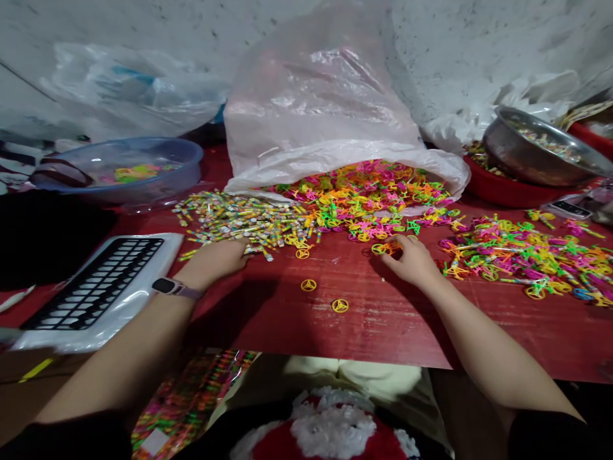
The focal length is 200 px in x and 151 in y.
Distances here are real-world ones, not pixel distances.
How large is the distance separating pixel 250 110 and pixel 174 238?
1.601 ft

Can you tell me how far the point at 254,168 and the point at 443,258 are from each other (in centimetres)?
50.7

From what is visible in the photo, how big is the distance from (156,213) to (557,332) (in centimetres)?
99.2

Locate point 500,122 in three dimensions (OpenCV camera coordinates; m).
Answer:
(0.438, -0.324, 0.365)

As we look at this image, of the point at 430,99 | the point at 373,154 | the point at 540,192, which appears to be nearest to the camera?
the point at 373,154

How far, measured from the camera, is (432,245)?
439 mm

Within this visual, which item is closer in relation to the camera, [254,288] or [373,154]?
[373,154]

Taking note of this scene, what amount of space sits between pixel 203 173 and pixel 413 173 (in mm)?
755

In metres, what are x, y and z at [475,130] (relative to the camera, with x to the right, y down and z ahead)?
(0.623, -0.491, 0.617)

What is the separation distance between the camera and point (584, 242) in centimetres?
36.9

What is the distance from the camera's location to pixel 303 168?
436 millimetres

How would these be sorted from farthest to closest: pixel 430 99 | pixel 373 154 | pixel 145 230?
pixel 430 99 > pixel 145 230 > pixel 373 154

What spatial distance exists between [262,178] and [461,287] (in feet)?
1.776

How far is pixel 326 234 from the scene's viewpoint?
0.510 metres

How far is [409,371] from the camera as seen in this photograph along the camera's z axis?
35.4 cm

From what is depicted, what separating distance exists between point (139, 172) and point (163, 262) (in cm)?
52.3

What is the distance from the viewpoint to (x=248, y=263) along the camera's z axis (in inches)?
19.27

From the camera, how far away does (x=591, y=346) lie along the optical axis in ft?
0.804

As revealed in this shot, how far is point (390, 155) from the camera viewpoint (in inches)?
14.34

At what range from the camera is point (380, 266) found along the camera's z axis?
415 millimetres

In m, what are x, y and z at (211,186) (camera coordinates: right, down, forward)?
(-0.291, -0.185, 0.733)

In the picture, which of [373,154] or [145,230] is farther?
[145,230]
